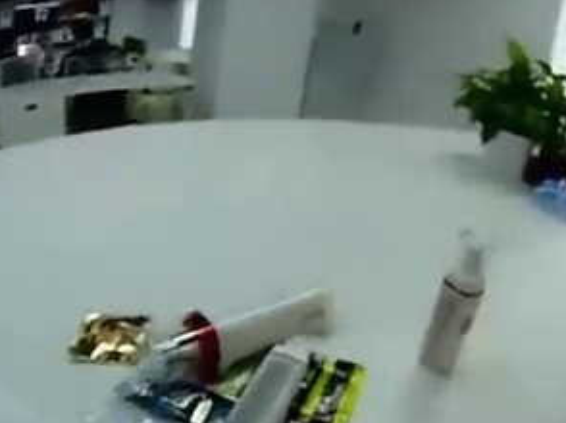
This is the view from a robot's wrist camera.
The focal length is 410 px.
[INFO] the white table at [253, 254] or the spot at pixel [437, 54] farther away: spot at pixel [437, 54]
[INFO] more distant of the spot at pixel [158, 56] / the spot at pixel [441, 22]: spot at pixel [158, 56]
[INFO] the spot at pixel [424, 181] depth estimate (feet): 2.7
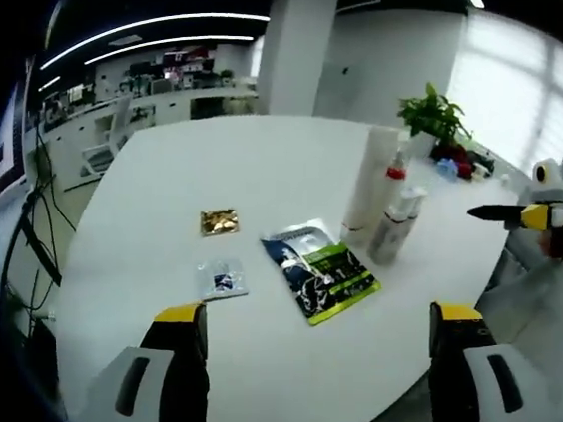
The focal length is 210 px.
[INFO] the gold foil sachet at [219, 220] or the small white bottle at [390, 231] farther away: gold foil sachet
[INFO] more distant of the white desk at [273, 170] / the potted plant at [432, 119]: potted plant
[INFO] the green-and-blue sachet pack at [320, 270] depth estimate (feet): 0.9
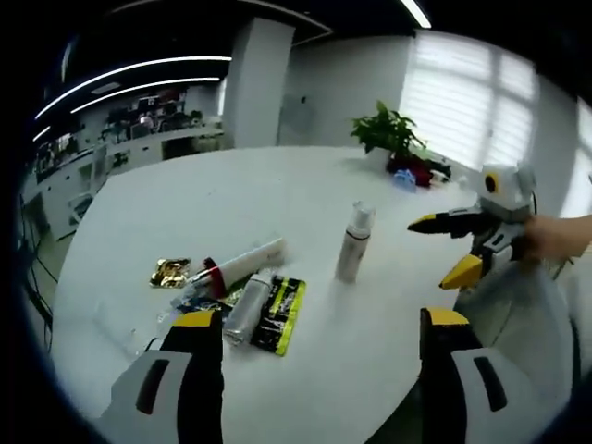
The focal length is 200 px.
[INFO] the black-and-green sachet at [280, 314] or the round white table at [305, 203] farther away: round white table
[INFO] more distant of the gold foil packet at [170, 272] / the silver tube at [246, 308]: gold foil packet
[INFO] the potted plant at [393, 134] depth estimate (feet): 2.9
